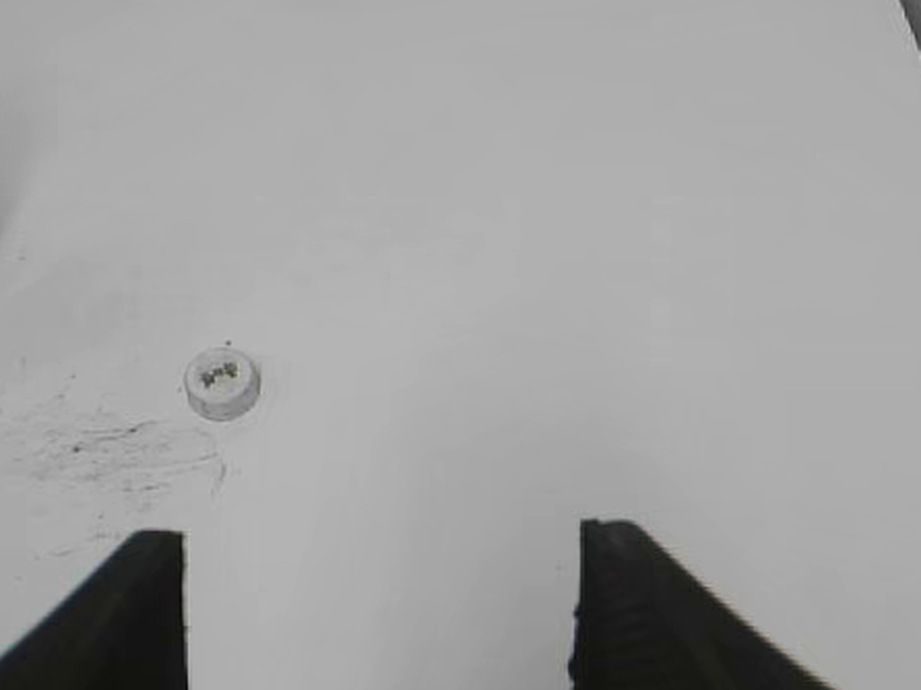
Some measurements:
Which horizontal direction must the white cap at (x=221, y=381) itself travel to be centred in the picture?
right
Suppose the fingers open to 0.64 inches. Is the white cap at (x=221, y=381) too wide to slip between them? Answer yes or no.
yes
